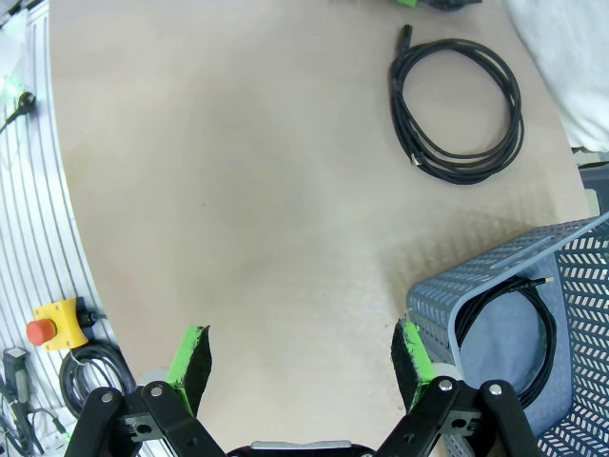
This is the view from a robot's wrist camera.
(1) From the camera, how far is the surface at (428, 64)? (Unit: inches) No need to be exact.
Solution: ~13 in
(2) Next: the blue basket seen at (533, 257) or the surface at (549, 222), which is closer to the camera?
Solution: The blue basket seen at (533, 257)
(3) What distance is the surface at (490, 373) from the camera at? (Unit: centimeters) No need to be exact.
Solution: ~33 cm
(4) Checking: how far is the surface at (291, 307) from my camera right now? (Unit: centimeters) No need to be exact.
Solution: ~33 cm
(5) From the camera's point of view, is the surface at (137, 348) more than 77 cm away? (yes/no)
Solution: No
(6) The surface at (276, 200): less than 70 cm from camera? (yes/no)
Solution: Yes
